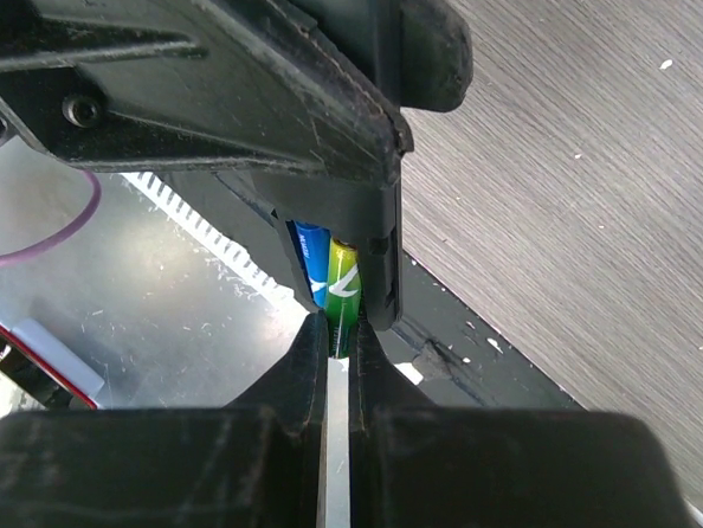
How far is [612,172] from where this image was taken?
0.279 metres

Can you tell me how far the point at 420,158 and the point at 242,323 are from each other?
23.5 cm

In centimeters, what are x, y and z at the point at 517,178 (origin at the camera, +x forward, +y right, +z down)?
(29.9, 10.7, -5.5)

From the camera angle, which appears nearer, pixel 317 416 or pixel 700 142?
pixel 317 416

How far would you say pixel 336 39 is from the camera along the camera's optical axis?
7.0cm

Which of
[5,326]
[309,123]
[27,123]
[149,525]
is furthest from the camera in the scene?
[5,326]

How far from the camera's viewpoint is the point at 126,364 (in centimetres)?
53.6

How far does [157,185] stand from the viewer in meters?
0.399

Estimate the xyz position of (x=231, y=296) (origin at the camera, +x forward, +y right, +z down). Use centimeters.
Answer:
(42.9, -11.1, 3.0)

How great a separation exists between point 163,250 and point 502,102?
0.318m

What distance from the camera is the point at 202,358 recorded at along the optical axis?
1.587 ft

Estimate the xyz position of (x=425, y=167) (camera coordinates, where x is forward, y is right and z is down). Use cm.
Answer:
(31.7, 5.0, -6.6)

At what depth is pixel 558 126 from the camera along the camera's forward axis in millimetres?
278

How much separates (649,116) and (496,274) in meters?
0.133

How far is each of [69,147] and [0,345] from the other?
57.5cm

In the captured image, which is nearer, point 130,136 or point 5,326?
point 130,136

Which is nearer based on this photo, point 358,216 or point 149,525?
point 149,525

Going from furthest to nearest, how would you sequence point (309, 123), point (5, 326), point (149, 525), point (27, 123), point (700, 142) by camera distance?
point (5, 326) > point (700, 142) > point (27, 123) > point (309, 123) > point (149, 525)

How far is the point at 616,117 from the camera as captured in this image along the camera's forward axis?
0.266 metres

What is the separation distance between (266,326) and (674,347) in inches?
12.67

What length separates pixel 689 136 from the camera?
0.258 meters

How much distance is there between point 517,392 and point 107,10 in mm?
376

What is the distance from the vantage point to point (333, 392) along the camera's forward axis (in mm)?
88
